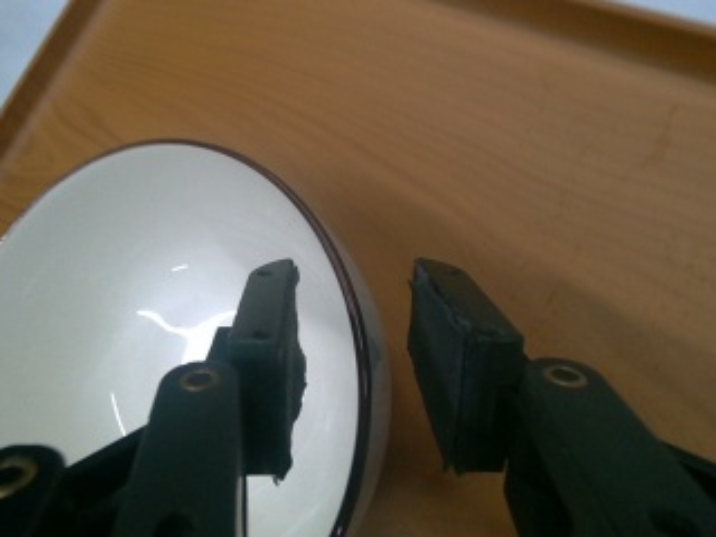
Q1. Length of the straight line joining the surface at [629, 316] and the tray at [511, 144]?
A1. About 2.3 in apart.

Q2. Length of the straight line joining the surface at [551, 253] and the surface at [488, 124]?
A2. About 1.8 in apart.

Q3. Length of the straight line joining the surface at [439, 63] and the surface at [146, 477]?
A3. About 6.1 in apart.

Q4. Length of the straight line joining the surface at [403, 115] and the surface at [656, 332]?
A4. About 3.8 in apart.

